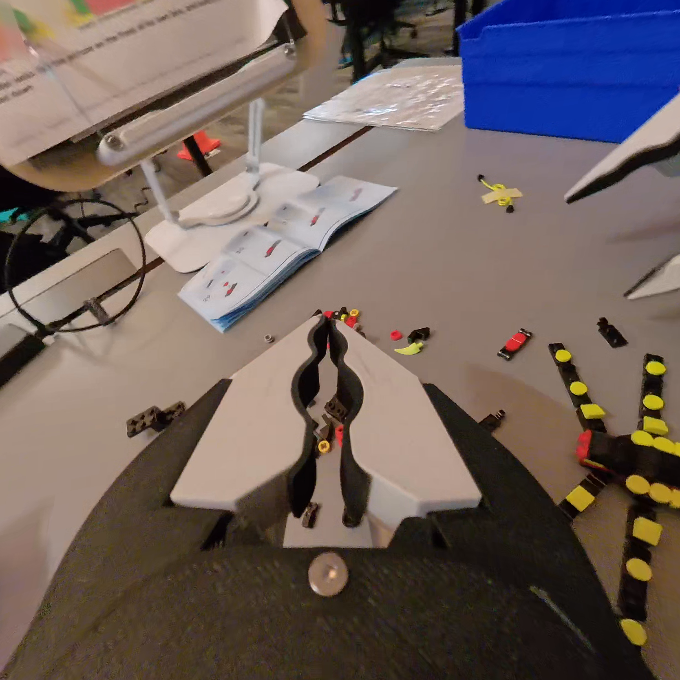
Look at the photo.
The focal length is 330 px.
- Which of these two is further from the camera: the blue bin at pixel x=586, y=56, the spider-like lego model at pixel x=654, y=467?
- the blue bin
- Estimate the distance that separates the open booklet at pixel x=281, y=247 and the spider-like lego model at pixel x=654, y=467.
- 32.5 cm
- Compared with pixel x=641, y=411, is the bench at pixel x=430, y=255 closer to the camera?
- no
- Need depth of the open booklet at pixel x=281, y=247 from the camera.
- 34.8 cm
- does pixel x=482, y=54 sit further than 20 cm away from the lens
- yes
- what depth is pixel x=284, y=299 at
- 32.1 cm
